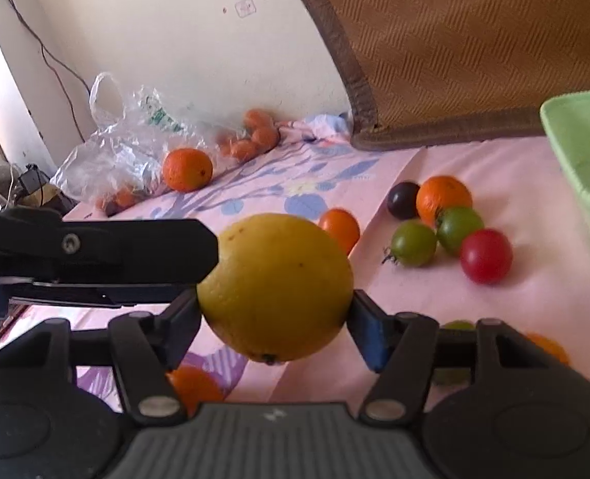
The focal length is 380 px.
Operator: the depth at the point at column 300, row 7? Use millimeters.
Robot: about 448 millimeters
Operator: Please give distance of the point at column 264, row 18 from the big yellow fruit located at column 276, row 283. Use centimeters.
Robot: about 49.6 centimeters
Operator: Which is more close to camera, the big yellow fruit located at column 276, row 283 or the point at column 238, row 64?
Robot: the big yellow fruit located at column 276, row 283
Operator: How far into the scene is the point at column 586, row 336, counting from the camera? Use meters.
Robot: about 0.133 meters
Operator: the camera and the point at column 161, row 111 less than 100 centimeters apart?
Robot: yes
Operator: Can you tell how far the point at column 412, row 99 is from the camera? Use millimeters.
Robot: about 442 millimeters
